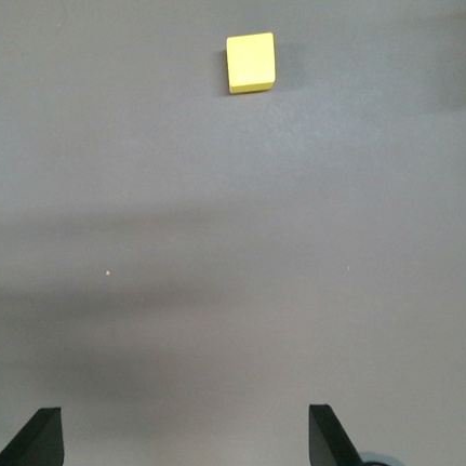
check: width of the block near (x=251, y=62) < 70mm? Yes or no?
yes
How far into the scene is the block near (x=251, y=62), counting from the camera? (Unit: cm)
In this image, the depth of the block near (x=251, y=62) is roughly 44.1cm.
